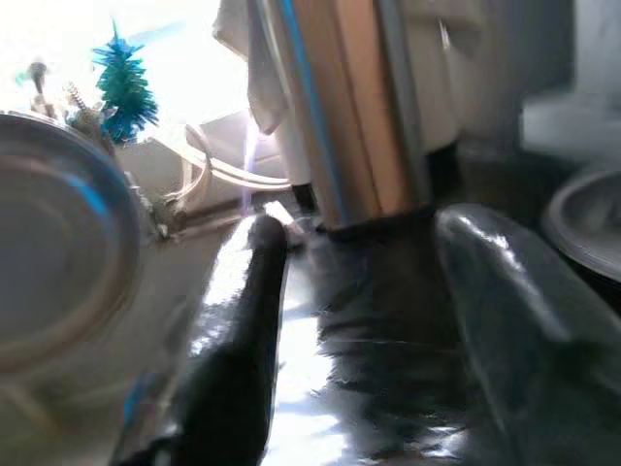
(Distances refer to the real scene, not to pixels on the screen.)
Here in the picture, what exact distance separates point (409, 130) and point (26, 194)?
28.3cm

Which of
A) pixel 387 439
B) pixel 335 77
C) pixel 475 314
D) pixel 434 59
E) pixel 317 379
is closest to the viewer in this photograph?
pixel 475 314

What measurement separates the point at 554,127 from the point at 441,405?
38.4 cm

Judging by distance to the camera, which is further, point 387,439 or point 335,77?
point 335,77

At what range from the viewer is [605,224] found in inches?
8.95

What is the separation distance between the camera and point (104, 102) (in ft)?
1.191

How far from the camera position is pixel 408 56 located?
299 millimetres

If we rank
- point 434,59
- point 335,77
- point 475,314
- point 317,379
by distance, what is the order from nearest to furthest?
point 475,314, point 317,379, point 335,77, point 434,59

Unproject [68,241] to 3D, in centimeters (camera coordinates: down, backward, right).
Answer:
(1.1, -26.8, -16.5)

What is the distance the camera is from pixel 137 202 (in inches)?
10.79

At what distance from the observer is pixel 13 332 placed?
26.1 centimetres

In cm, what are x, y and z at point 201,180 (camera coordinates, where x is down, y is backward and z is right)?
(-4.6, -38.6, -10.5)

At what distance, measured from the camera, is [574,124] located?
0.396m

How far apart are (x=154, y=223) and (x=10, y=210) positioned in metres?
0.122

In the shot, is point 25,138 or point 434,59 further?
point 434,59

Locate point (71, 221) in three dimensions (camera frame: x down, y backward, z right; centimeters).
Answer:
(-0.3, -26.7, -16.3)

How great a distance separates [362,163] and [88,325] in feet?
0.792

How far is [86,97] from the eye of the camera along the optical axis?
14.44 inches

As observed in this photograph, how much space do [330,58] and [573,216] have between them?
0.652ft

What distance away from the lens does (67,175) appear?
0.859 feet

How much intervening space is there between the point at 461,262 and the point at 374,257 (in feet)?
0.734

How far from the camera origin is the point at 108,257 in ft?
0.904

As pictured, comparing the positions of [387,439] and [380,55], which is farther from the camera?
[380,55]
